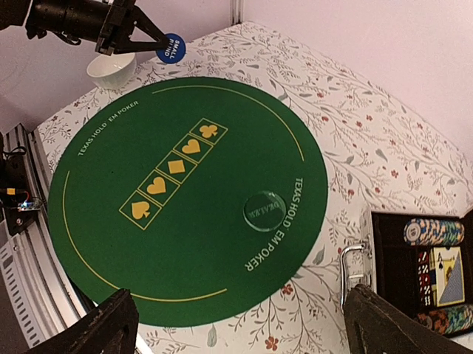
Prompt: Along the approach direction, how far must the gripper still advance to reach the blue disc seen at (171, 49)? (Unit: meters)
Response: 0.323 m forward.

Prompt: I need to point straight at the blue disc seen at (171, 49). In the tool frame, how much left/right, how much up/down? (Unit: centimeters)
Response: You'd move 10.0 cm left and 11.6 cm up.

